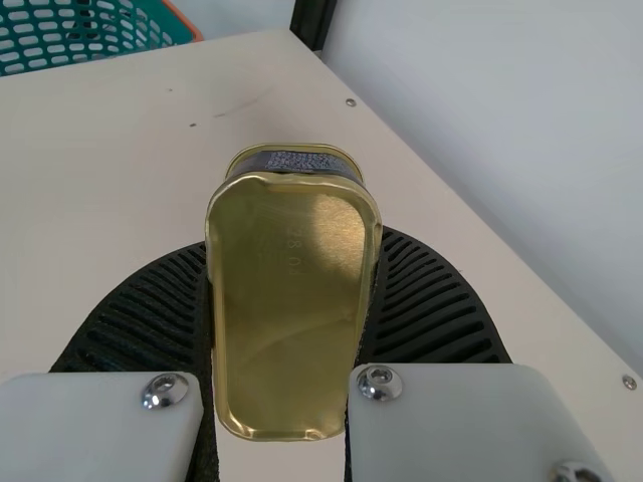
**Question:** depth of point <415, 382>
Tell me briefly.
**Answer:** Point <415, 382> has a depth from the camera of 6.2 centimeters.

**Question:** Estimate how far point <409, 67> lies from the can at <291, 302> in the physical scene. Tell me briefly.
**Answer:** The distance of the can at <291, 302> from point <409, 67> is about 47.6 centimeters.

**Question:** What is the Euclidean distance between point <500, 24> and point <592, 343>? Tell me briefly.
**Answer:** A straight line from point <500, 24> to point <592, 343> would be 34.7 centimeters long.

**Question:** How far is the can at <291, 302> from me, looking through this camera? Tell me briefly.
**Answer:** The can at <291, 302> has a depth from the camera of 10.4 centimeters.

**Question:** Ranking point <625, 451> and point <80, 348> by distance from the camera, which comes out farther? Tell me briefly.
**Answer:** Comparing how far point <625, 451> and point <80, 348> are from the camera, the farther is point <625, 451>.

